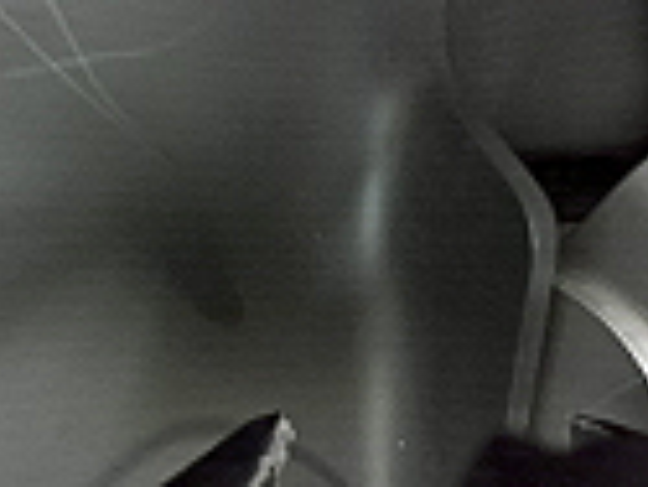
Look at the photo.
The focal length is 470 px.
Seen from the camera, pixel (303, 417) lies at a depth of 15.9 cm.
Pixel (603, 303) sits 12.9 cm from the camera.
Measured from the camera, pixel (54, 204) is 11.9 cm away.
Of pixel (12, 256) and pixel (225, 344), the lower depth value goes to pixel (12, 256).
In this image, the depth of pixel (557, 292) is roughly 14.0 cm.
